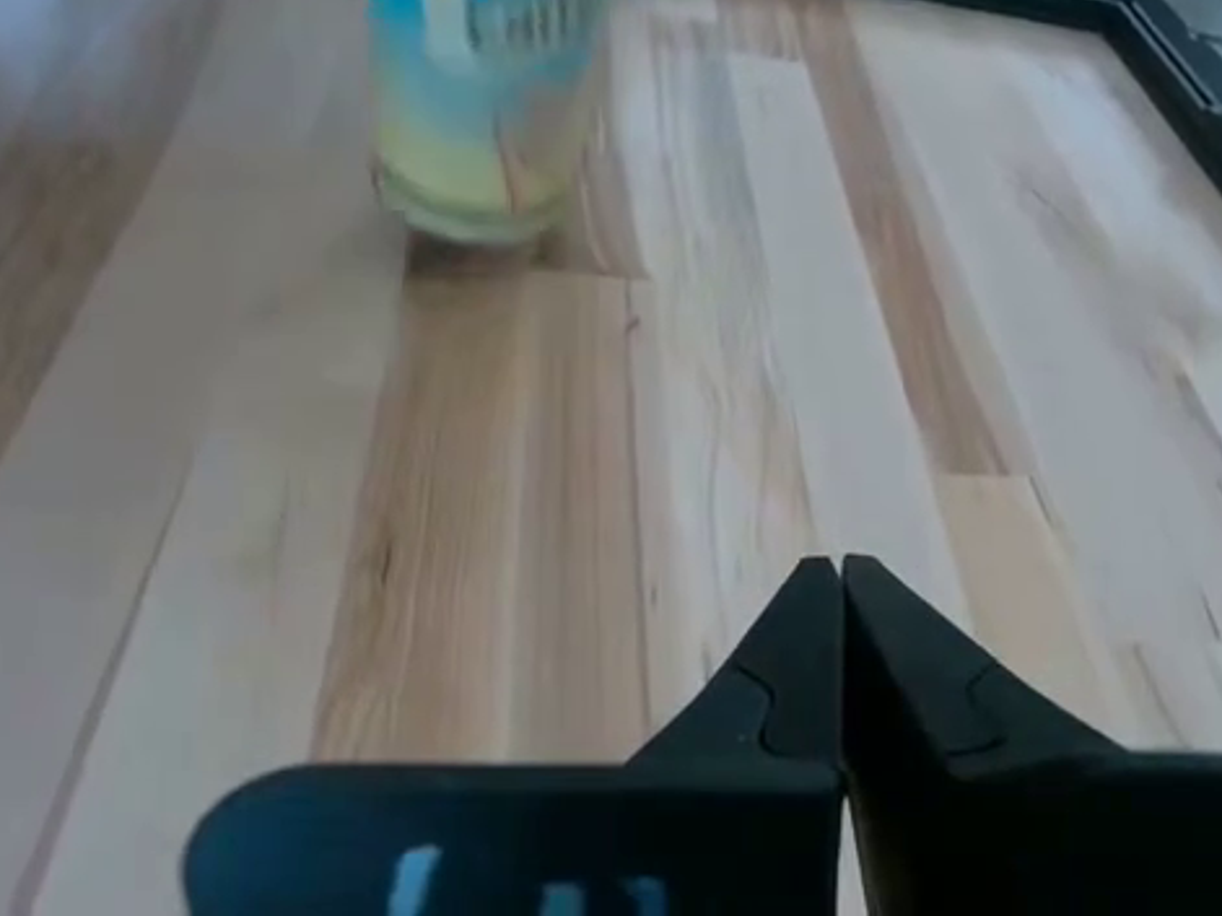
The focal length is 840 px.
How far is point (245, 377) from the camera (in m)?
0.250
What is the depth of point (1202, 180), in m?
0.466
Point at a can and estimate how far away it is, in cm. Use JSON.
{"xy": [486, 45], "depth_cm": 23.9}
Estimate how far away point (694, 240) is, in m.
0.337
